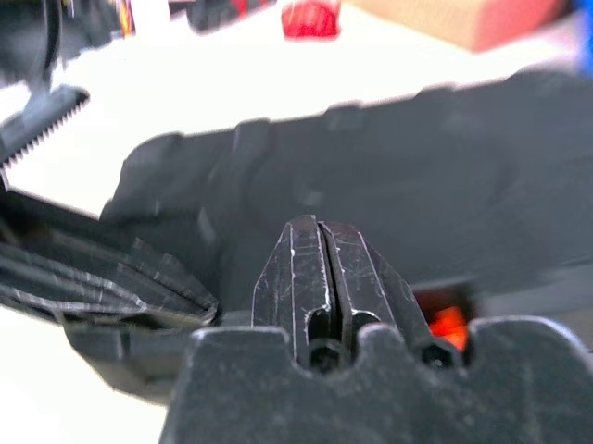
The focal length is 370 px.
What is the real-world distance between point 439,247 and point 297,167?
87mm

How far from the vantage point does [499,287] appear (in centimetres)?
12.2

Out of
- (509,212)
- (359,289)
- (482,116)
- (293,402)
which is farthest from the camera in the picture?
(482,116)

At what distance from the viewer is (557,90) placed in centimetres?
21.4

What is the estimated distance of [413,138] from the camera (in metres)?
0.195

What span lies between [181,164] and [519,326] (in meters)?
0.205

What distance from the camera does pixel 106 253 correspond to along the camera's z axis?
107 millimetres

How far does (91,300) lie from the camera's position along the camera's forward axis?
0.096 m

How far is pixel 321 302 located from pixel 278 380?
0.068 feet

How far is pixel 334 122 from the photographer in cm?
22.3

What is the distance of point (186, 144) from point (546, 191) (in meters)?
0.198

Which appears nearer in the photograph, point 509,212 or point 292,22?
point 509,212

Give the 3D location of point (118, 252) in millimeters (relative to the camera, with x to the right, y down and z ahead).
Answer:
(-53, 10, 109)

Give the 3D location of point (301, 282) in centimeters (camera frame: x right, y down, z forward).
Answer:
(0.1, 1.1, 6.7)

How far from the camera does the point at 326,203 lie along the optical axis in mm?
171

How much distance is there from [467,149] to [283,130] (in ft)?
0.339

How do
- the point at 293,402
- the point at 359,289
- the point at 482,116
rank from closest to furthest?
the point at 293,402 → the point at 359,289 → the point at 482,116

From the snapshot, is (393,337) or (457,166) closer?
(393,337)

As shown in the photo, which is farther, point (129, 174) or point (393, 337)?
point (129, 174)

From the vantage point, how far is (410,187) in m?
0.168

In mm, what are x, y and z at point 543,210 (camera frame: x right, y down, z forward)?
(99, -4, 145)

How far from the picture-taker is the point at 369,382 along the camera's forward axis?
43 mm

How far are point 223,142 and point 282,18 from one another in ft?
0.874
